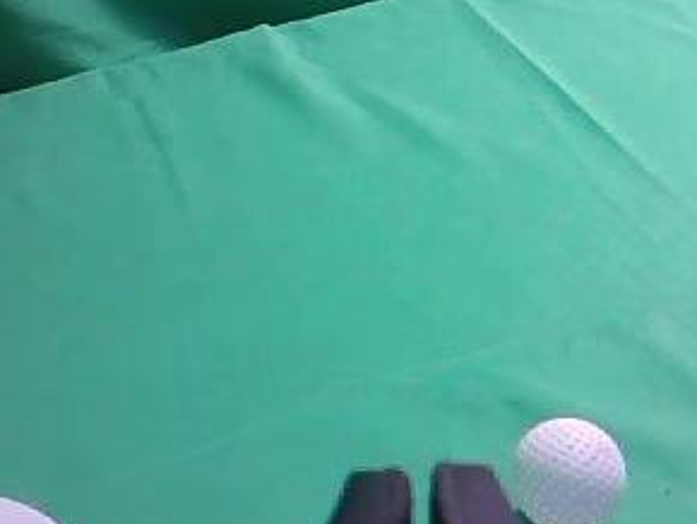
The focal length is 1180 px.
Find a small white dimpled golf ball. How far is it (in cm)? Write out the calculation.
Location: (573, 477)
Endpoints: (517, 477), (626, 477)
Apparent size = 626 - 517 = 109 px
Physical size: about 3.6 cm
Distance = focal length * physical size / apparent size = 1180 * 3.6 / 109 = 39.0 cm
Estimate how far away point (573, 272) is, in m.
0.54
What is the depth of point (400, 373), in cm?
49.8
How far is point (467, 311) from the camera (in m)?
0.53
